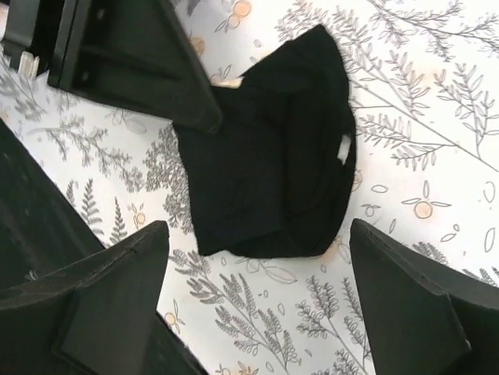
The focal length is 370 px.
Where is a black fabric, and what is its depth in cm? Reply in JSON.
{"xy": [269, 183], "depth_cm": 20.6}
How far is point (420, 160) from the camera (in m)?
0.201
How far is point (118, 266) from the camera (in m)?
0.097
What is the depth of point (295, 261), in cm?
22.2
